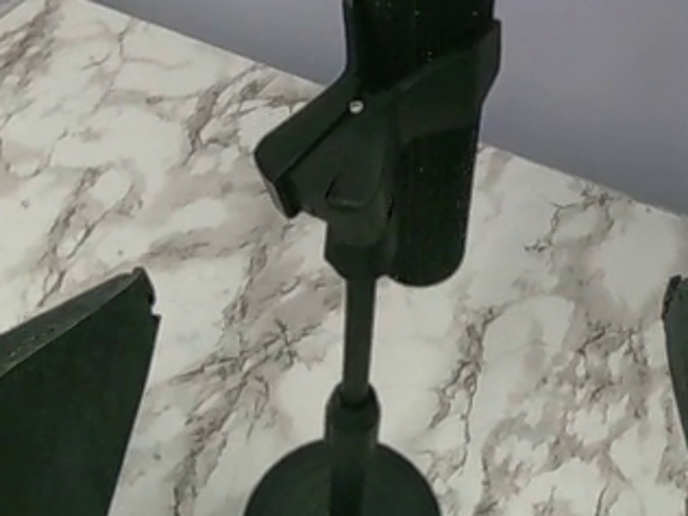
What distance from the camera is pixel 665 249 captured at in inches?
24.51

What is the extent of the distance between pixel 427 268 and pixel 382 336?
9.20 inches

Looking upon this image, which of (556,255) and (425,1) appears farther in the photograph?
(556,255)

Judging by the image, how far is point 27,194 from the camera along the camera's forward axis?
0.640 metres

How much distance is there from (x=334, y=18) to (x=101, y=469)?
64.1cm

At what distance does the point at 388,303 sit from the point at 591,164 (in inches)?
9.47

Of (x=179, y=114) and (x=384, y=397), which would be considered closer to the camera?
(x=384, y=397)

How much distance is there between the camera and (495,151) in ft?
2.253

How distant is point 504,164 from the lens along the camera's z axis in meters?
0.676

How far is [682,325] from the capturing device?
0.446 ft

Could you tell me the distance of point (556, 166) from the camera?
721 millimetres

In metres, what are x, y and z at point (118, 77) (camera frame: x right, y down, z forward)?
(-0.186, -0.151, 0.726)

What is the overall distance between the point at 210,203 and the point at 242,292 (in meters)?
0.087

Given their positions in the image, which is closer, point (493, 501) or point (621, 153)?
point (493, 501)

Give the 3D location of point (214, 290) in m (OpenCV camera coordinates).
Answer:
(-0.085, 0.021, 0.589)

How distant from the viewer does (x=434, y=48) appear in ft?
0.786

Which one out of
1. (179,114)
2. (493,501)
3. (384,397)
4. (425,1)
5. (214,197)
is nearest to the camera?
(425,1)

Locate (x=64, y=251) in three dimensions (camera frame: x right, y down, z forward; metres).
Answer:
(-0.189, -0.006, 0.608)

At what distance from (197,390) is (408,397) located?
0.129 m

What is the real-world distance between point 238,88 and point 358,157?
507 millimetres

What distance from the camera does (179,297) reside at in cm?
58.6

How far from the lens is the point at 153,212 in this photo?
0.633 m

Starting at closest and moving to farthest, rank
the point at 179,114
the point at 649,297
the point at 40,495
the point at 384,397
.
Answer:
the point at 40,495 < the point at 384,397 < the point at 649,297 < the point at 179,114
